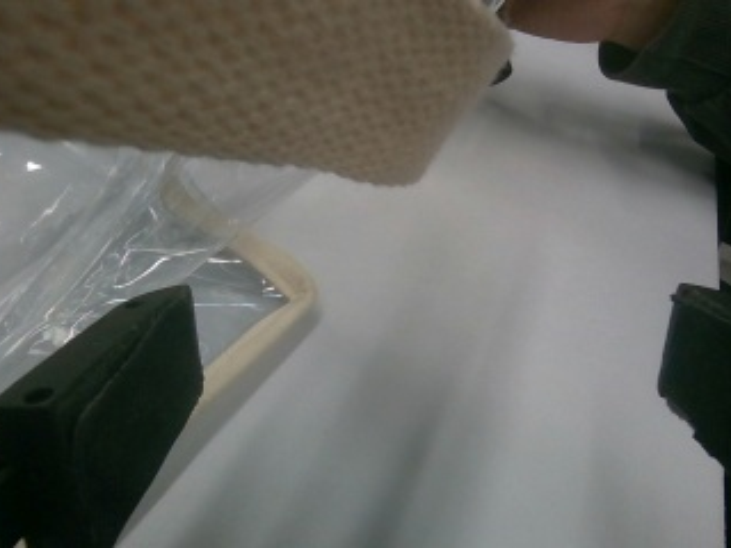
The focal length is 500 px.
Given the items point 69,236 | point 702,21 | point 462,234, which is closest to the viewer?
point 69,236

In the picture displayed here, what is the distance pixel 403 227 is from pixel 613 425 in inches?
4.35

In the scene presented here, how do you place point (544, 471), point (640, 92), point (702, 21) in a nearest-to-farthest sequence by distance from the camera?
point (544, 471) < point (702, 21) < point (640, 92)

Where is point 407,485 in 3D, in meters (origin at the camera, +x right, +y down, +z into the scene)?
(0.012, 0.059, 0.137)

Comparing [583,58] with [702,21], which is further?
[583,58]

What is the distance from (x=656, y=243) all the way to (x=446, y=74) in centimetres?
23.9

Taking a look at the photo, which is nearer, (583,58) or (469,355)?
(469,355)

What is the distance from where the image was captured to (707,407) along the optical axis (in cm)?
7.8

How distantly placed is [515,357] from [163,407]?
13.2 centimetres

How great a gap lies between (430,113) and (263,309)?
0.113 meters

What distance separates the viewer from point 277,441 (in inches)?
5.43

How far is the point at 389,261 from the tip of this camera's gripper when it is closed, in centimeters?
8.6

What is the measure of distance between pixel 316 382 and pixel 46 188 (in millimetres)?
124

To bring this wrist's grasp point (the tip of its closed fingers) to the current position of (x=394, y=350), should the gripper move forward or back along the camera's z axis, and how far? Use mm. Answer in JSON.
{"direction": "forward", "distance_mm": 55}

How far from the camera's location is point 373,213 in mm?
217

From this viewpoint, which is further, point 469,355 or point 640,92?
point 640,92

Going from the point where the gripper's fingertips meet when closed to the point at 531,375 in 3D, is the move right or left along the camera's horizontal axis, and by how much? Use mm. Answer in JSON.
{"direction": "right", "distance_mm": 46}

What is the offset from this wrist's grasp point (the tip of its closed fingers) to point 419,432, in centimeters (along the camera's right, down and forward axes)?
(0.4, 4.0, 3.5)

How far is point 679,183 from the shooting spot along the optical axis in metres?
0.301

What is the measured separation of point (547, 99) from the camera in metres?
0.348

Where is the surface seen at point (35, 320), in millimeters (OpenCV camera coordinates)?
(-95, 14, 145)

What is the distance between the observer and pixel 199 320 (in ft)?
0.512

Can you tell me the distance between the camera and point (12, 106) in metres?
0.031

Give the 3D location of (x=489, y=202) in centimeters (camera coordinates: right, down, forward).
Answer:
(6.1, -3.5, 24.2)

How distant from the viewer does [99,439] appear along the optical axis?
0.061 m

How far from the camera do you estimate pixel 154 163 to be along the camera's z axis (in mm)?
207

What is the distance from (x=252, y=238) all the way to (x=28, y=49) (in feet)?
0.479
